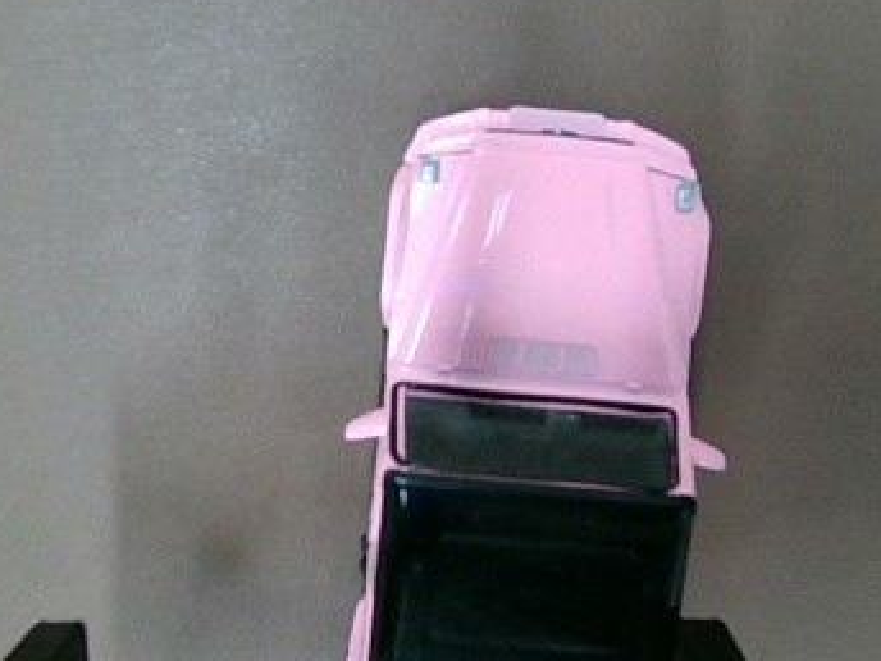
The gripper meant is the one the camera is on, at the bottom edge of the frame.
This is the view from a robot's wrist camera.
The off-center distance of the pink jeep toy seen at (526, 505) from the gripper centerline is 2.1 cm to the right.
